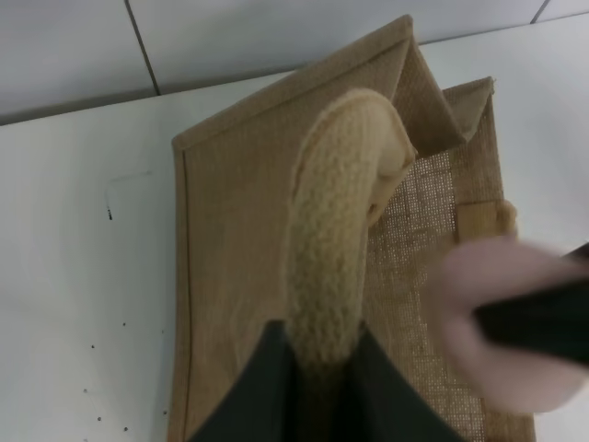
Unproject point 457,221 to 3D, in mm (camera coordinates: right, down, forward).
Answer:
(125, 3, 427)

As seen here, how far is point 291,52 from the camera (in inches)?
22.79

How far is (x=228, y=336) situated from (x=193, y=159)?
6.50 inches

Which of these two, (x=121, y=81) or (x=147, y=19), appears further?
(x=121, y=81)

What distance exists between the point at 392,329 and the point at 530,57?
0.341m

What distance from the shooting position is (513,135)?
56.5 cm

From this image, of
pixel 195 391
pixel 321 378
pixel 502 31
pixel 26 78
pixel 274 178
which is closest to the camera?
pixel 321 378

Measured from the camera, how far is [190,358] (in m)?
0.483

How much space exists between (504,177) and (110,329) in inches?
15.67

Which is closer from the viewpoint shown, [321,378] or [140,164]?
[321,378]

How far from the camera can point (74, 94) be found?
569mm

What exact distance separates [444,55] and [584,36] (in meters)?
0.154

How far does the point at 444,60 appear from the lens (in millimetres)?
584

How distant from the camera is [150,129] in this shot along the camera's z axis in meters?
0.554

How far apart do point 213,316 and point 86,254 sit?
146 millimetres

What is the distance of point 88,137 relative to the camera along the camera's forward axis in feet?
1.799

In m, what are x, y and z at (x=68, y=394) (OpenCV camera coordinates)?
(-0.193, 0.152, 0.485)

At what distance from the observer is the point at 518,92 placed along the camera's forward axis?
57.8 centimetres

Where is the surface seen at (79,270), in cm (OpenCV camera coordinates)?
(-19.5, 4.8, 51.4)

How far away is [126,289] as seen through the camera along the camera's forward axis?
0.511m

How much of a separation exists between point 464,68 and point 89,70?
14.71 inches

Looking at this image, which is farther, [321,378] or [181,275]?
[181,275]

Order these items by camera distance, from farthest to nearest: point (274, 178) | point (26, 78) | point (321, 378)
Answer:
1. point (26, 78)
2. point (274, 178)
3. point (321, 378)
